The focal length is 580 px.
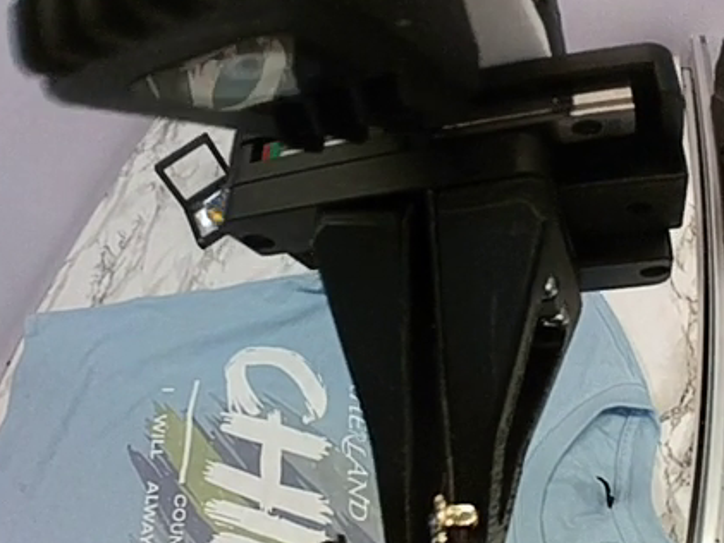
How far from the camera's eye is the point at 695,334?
15.23 inches

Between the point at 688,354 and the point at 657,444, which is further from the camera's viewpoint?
the point at 688,354

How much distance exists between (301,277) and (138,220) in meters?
0.26

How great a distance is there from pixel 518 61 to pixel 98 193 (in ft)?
2.43

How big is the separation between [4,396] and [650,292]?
675 mm

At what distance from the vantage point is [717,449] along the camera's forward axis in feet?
1.11

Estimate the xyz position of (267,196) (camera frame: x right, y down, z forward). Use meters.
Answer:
(-0.020, -0.016, 0.120)

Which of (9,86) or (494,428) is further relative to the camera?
(9,86)

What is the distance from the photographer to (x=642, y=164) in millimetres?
107

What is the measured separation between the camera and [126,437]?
493 millimetres

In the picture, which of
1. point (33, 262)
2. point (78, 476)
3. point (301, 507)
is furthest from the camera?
point (33, 262)

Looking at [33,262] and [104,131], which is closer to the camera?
[33,262]

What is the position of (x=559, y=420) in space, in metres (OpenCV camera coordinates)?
(0.138, 0.105, 0.381)

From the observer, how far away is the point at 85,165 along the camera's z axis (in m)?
0.72

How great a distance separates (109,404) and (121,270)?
0.17 meters

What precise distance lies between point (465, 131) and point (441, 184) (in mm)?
12

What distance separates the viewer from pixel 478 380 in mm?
97

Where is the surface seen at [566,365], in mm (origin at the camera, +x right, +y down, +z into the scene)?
(150, 69, 405)

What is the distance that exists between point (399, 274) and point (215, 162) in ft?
2.02

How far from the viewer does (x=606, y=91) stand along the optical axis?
10.0 centimetres

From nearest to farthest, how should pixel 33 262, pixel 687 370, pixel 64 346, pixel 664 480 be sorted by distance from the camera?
pixel 664 480 < pixel 687 370 < pixel 64 346 < pixel 33 262

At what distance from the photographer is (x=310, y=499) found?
0.41 metres

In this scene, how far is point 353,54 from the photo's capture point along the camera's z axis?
2.40 inches
